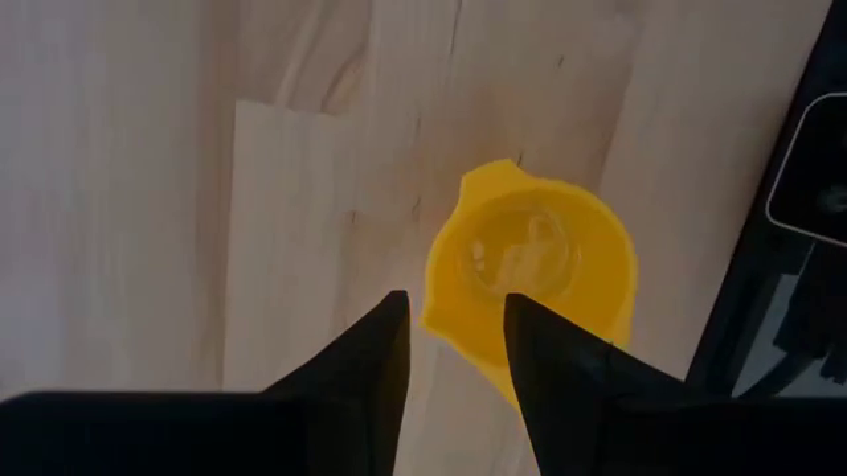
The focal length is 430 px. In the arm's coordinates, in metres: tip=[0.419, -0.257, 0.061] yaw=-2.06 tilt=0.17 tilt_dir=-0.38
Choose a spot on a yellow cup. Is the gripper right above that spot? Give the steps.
Yellow cup: at (531, 239)
Spot straight below the gripper: (458, 280)
Error right in the picture ≈ 0.025 m
Error up in the picture ≈ 0.012 m
Picture right, in the arm's axes = (cos(yaw), sin(yaw)) = (cos(-2.06), sin(-2.06)) = (-0.470, -0.883)
Picture up, in the arm's axes = (-sin(yaw), cos(yaw)) = (0.883, -0.470)
Move = error right * picture right + error up * picture up = 0.025 * (-0.470, -0.883) + 0.012 * (0.883, -0.470) = (-0.001, -0.028) m
Goal = tip + move = (0.419, -0.257) + (-0.001, -0.028) = (0.418, -0.285) m
Length of the move = sqrt((-0.001)^2 + (-0.028)^2) = 0.028 m
Lined up (within 0.02 m)? 0.028 >= 0.02, so no
